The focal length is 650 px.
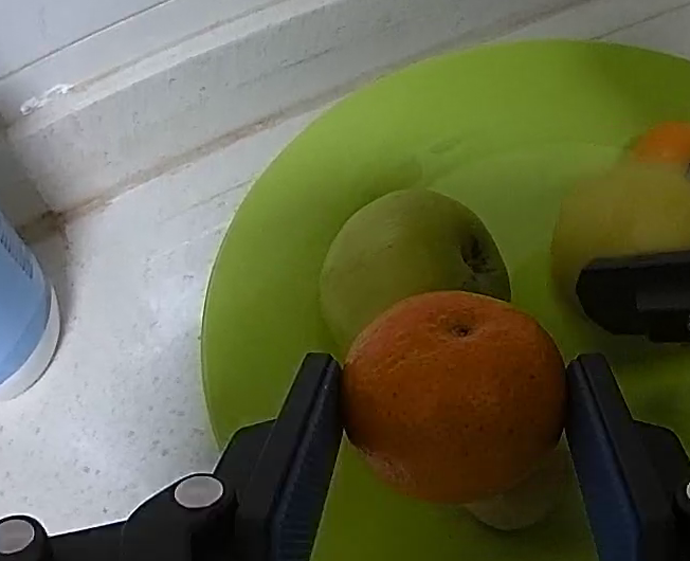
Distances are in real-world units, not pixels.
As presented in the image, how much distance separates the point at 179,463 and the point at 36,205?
131 mm

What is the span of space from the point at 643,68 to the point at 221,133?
173mm

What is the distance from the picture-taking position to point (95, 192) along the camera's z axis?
257 mm

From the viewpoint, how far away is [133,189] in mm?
260

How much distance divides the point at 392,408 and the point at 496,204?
122mm

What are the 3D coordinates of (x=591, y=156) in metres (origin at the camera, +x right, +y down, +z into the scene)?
(0.087, -0.043, 0.215)

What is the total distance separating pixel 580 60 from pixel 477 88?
0.141ft

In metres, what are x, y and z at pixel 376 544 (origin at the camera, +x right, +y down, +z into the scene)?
(0.006, 0.063, 0.147)

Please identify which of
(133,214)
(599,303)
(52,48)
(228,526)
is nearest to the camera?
(228,526)

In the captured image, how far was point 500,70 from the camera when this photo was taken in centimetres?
23.3

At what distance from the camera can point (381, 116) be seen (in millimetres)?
228

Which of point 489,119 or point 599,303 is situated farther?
point 489,119

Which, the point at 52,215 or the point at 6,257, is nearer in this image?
the point at 6,257

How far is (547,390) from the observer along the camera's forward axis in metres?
0.106

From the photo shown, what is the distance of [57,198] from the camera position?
0.827 feet

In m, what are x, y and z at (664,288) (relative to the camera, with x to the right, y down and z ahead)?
(0.063, 0.003, 0.118)

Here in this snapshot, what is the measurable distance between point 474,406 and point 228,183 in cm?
17.3

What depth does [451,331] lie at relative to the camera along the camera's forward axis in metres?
0.111

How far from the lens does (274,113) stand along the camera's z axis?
0.874ft

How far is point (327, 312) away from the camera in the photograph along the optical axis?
164mm

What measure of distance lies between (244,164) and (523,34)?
0.138m

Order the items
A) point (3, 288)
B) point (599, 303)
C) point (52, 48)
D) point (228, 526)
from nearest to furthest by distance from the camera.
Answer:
point (228, 526) < point (599, 303) < point (3, 288) < point (52, 48)

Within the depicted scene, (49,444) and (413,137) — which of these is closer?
(49,444)
